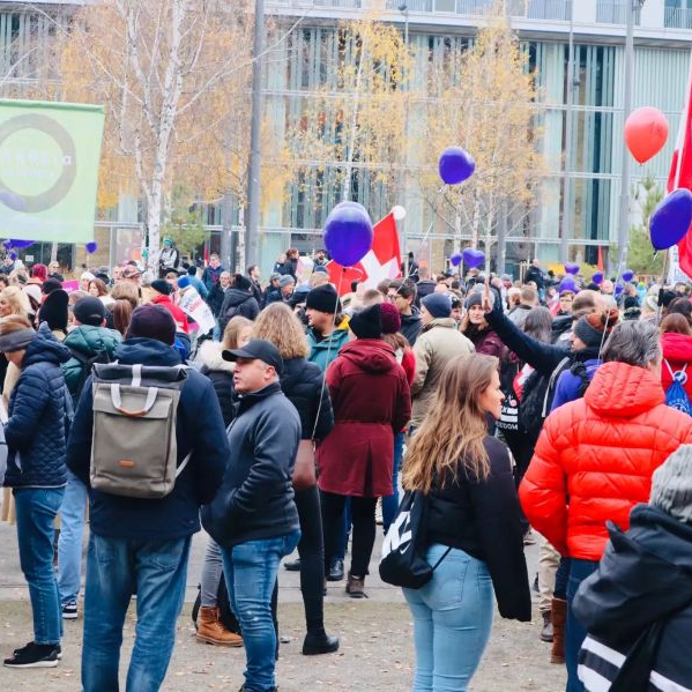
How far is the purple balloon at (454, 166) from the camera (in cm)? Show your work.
Opposite edges: (455, 146), (455, 185)
Physical size ≈ 28.9 cm
Size in the image = 185 − 146 = 39 px
Focal length ≈ 1400 px
Distance from the camera = focal length × physical size ÷ size in the image = 1400 × 28.9 ÷ 39 = 1037.4 cm
